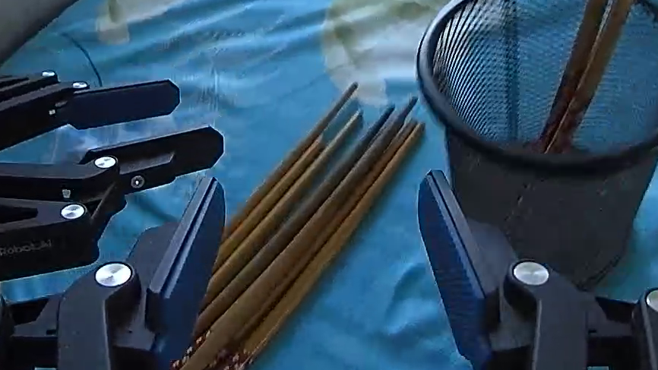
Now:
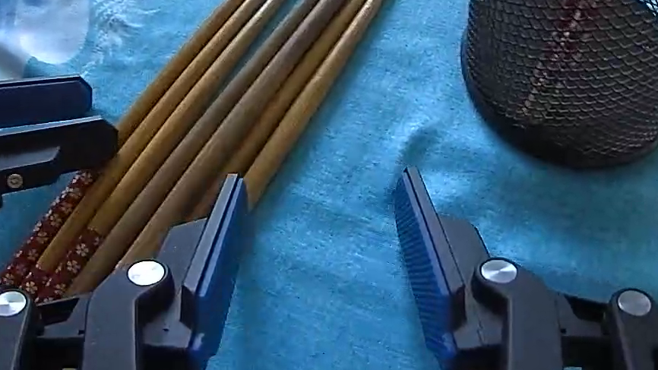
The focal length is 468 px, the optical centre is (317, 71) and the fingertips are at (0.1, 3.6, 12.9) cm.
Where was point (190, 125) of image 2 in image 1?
[254, 253]
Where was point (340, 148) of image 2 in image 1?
[358, 274]
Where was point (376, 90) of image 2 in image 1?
[388, 235]
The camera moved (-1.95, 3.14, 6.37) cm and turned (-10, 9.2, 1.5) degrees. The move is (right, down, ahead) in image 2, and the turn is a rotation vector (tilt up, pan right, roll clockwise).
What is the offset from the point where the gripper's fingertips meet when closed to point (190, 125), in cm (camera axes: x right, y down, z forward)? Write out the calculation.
Match in image 1: (254, 253)
Lens distortion: too large to triangulate
Estimated depth ≈ 15.6 cm
Right of the camera ≈ -4.4 cm
Down from the camera ≈ 1.9 cm
Offset = (right, down, depth) − fingertips = (-4.4, 1.9, 15.6) − (0.1, 3.6, 12.9) = (-4.5, -1.7, 2.7) cm
Between the fingers? no
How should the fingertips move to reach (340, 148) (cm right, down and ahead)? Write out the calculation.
Match in image 1: (358, 274)
Lens distortion: significant, but it mostly cancels in the depth
Corrected for the turn = (358, 274) rotated by (10, -9.2, -1.5) degrees = (286, 182)
Shift in x = 286 − 340 = -54 px
Pixels from centre = 286 − 317 = -31 px
Depth = (focal length × move right − pixels from centre × move ahead) ÷ shift = (468 × (-1.95) − (-31) × 6.37) ÷ (-54) = (-912.6 − (-197.47)) ÷ (-54) = -715.13 ÷ (-54) = 13.2 cm
Right of the camera = (x − centre x) × depth ÷ focal length = (340 − 317) × 13.2 ÷ 468 = 0.6 cm
Down from the camera = (y − centre y) × depth ÷ focal length = (148 − 71) × 13.2 ÷ 468 = 2.2 cm
Offset = (right, down, depth) − fingertips = (0.6, 2.2, 13.2) − (0.1, 3.6, 12.9) = (0.5, -1.4, 0.3) cm
Between the fingers? maybe
